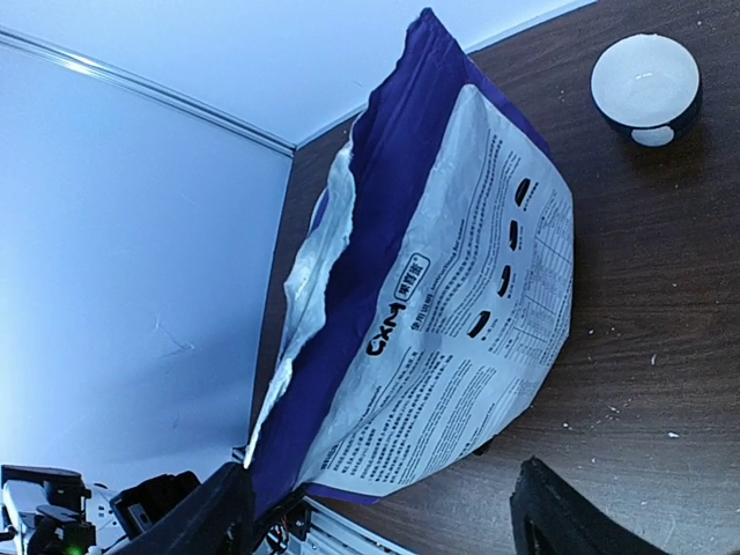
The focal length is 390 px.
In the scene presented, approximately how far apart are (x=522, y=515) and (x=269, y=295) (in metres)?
0.779

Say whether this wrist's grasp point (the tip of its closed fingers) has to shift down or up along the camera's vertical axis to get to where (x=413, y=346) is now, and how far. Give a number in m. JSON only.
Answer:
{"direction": "up", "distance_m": 0.020}

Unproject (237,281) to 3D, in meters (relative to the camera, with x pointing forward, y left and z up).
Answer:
(0.827, 0.304, -0.015)

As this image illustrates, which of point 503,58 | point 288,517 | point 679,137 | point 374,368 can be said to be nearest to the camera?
point 374,368

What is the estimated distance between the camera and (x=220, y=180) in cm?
82.0

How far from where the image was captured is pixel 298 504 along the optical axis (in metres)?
0.551

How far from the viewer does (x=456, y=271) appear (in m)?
0.188

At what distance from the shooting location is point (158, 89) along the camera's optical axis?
2.325 feet

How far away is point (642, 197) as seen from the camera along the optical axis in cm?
31.1

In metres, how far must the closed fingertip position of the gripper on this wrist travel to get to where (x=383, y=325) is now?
0.087

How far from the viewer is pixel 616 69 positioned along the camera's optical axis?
30.2cm

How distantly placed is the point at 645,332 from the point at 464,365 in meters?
0.198

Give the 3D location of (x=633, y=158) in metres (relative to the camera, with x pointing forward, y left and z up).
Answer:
(0.324, -0.258, 0.116)

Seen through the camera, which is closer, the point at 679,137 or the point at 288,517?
the point at 679,137

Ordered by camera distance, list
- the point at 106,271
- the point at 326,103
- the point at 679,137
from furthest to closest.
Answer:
the point at 326,103 > the point at 106,271 > the point at 679,137

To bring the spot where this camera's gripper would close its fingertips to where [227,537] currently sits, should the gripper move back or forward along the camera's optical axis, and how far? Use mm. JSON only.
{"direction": "back", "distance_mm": 20}

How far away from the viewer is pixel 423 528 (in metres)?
0.394

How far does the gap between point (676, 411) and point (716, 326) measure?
77 mm

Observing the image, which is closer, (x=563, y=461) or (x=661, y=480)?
(x=661, y=480)

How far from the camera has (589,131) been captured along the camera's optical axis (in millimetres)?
367

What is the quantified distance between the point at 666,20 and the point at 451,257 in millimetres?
436

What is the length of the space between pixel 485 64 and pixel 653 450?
0.530 m

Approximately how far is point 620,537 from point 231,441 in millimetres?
865

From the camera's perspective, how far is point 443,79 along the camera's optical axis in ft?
0.561

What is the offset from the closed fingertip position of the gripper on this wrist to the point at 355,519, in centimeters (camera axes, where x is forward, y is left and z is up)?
(38.0, 3.0, -28.5)

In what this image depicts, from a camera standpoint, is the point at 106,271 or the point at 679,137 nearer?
the point at 679,137

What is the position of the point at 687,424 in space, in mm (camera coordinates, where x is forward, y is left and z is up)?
(235, -256, -124)
